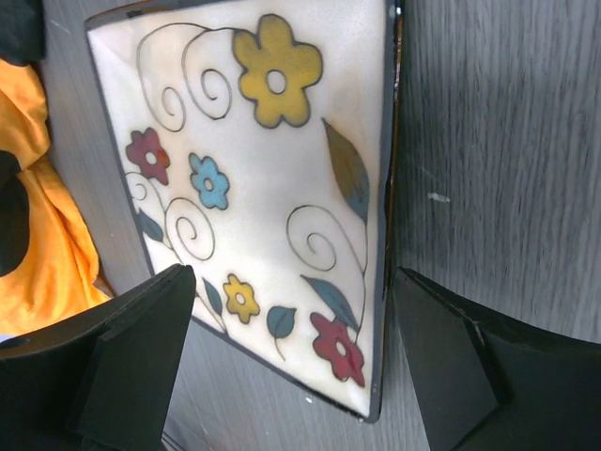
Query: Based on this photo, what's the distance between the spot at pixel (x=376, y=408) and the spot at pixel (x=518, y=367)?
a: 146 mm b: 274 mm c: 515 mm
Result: a: 146 mm
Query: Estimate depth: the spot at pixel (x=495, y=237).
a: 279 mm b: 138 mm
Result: b: 138 mm
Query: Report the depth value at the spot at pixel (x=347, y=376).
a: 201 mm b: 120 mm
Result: a: 201 mm
